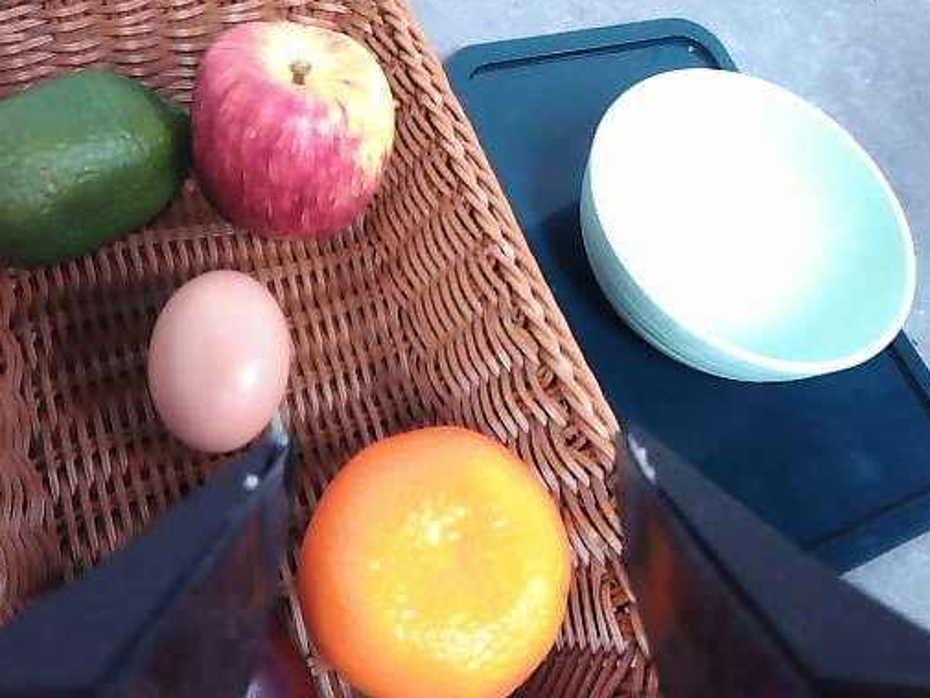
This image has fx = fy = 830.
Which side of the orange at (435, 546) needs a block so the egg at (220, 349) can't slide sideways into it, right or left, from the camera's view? left
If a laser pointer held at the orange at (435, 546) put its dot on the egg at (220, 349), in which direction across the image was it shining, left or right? left
